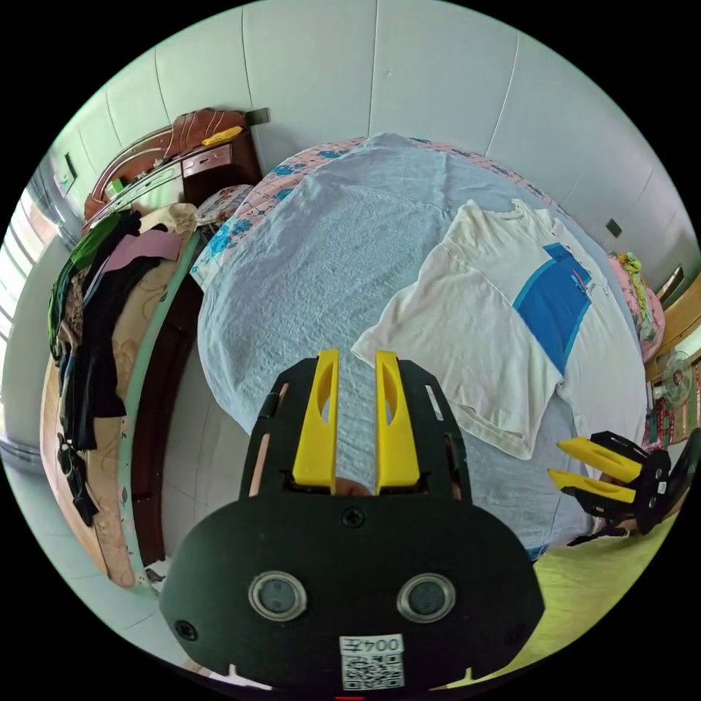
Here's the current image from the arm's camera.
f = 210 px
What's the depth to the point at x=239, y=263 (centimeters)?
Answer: approximately 29.2 cm
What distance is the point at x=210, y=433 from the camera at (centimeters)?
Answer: approximately 110.2 cm
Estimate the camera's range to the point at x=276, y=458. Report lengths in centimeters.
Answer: approximately 6.4 cm
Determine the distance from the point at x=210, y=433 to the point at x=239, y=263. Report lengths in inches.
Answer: approximately 50.4 in
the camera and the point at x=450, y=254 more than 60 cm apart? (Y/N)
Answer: N
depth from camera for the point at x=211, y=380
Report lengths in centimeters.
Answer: approximately 31.4 cm
